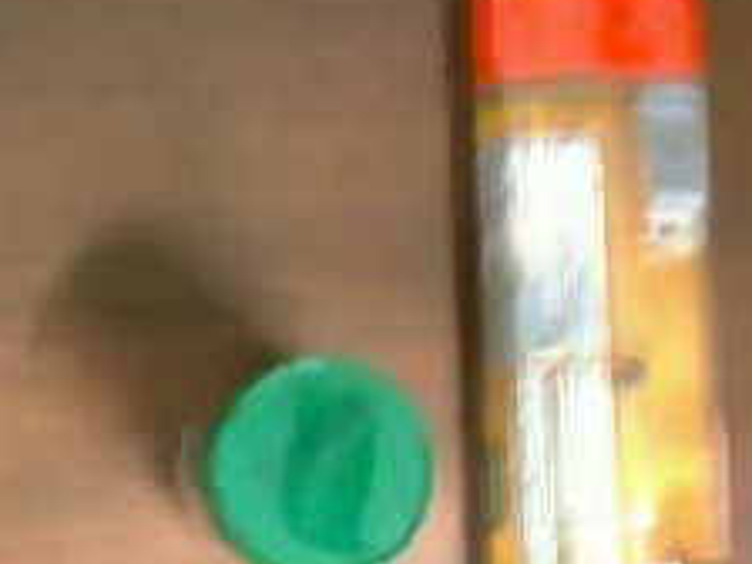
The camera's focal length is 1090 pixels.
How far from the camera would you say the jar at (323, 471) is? 0.314 m.
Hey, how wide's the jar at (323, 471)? 0.070 m.
